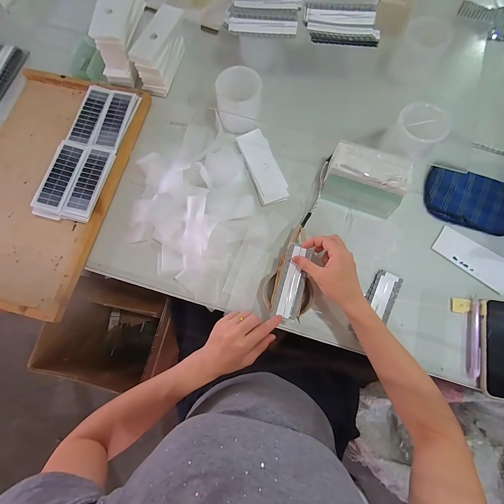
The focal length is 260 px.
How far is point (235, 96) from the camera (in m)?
0.476
